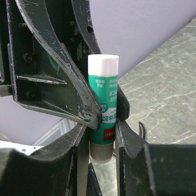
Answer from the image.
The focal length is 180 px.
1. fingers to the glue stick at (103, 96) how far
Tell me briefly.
Approximately 43 millimetres.
